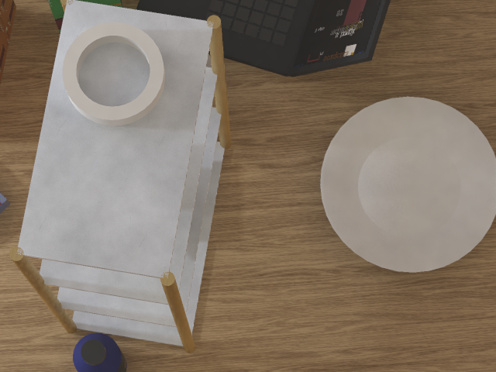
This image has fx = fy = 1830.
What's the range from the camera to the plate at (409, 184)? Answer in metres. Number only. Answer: 2.41
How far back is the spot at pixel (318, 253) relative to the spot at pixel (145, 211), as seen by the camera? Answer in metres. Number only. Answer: 0.53
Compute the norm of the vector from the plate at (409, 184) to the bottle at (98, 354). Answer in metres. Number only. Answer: 0.48
